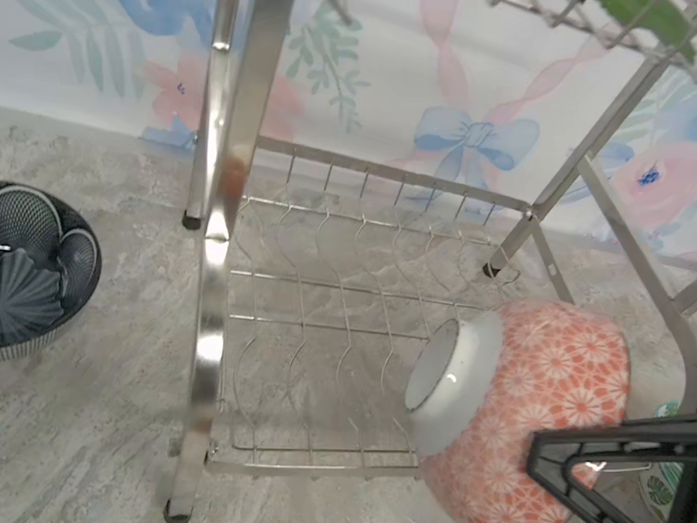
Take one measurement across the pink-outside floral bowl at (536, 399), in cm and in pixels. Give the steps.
Actual size ≈ 9.9 cm
Edge pixels: (450, 516), (568, 303)
Size in the image = sqrt((568 - 450)^2 + (516 - 303)^2) = 244 px
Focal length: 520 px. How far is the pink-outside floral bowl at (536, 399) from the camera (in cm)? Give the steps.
Distance from the camera = focal length * actual size / size in the image = 520 * 9.9 / 244 = 21.1 cm
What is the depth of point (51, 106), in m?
0.467
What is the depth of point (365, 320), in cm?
45.5
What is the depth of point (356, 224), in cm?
52.4
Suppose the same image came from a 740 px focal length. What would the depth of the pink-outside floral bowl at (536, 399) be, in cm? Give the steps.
Distance from the camera = focal length * actual size / size in the image = 740 * 9.9 / 244 = 30.0 cm
